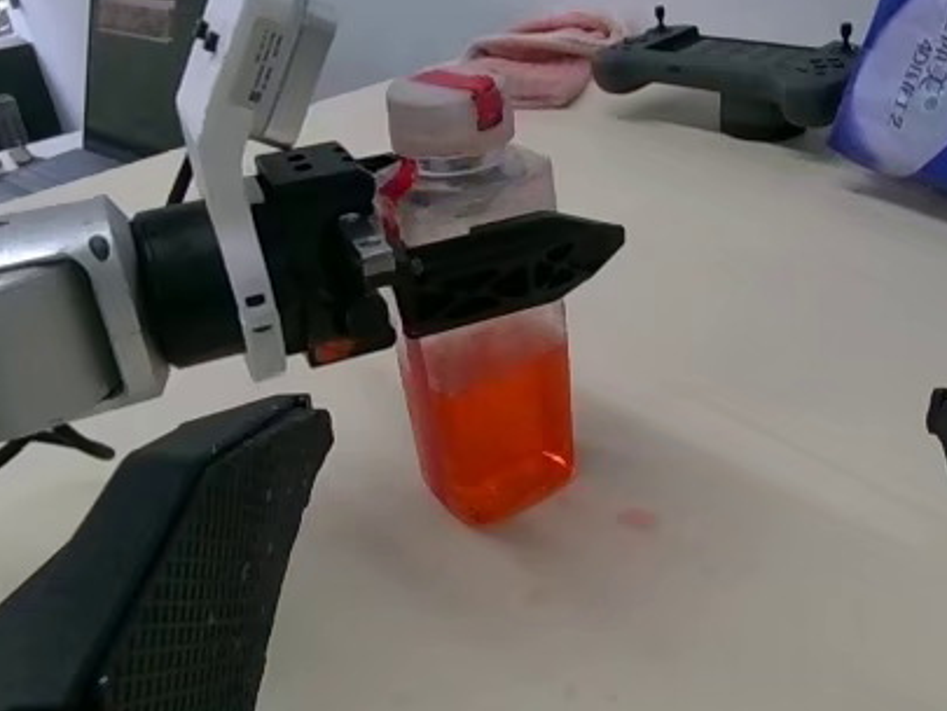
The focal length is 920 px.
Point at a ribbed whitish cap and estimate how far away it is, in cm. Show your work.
Pixel: (445, 113)
Opposite edges: (388, 115), (509, 108)
Span in pixels = sqrt((509 - 388)^2 + (115 - 108)^2) = 121 px
Real span ≈ 3.7 cm
Distance from the camera = focal length * real span / span in pixels = 920 * 3.7 / 121 = 28.1 cm
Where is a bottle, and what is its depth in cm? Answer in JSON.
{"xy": [487, 384], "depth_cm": 31.4}
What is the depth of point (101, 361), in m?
0.249
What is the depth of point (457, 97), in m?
0.273
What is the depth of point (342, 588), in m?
0.326
